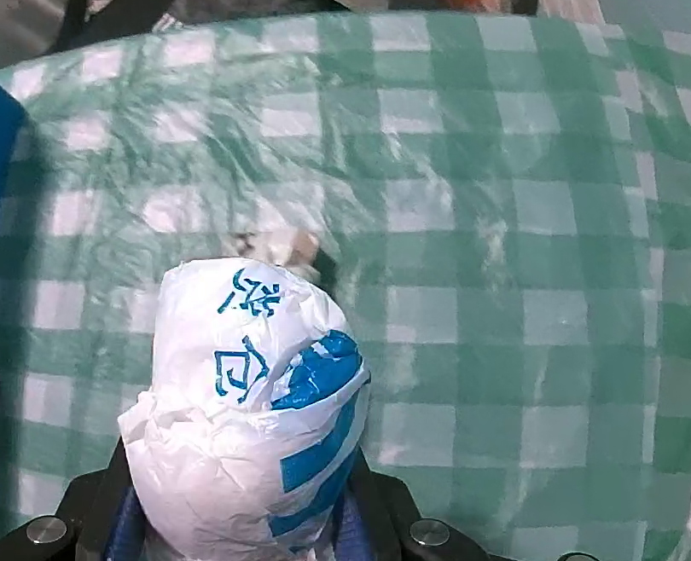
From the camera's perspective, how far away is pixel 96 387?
0.883 feet

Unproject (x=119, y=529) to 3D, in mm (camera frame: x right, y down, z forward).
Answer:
(-36, 42, 75)

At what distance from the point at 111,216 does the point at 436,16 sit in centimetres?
24.5

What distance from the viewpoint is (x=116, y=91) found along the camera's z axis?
0.321 m

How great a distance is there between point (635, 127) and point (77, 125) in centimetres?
36.5

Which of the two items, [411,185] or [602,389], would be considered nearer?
[602,389]

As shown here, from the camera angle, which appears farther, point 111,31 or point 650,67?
point 111,31

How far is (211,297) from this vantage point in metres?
0.091

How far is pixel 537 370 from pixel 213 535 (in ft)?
0.677

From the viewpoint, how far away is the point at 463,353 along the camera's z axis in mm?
259

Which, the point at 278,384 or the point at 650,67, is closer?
the point at 278,384

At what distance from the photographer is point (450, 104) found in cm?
29.5

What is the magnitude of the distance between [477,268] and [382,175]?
0.237ft

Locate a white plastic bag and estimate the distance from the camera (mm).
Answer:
(252, 416), 81 mm

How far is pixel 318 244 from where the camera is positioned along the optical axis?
28.0 centimetres

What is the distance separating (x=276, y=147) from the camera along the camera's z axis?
0.297 metres

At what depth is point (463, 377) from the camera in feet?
0.838

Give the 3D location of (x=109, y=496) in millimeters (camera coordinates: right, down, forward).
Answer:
(-40, 38, 80)
